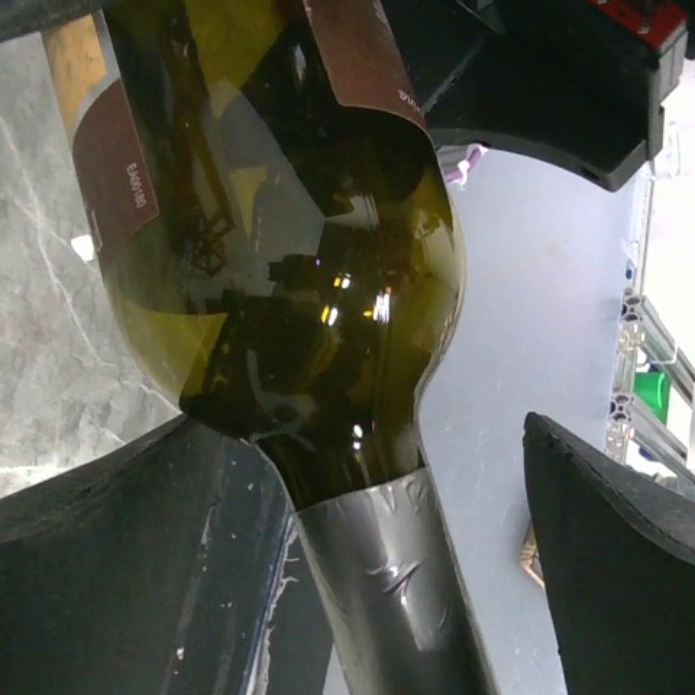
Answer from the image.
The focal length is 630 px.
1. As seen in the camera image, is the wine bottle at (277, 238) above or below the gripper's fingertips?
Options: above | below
above
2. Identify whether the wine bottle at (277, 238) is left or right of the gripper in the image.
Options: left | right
left
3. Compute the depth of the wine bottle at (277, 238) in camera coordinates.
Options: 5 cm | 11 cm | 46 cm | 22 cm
11 cm
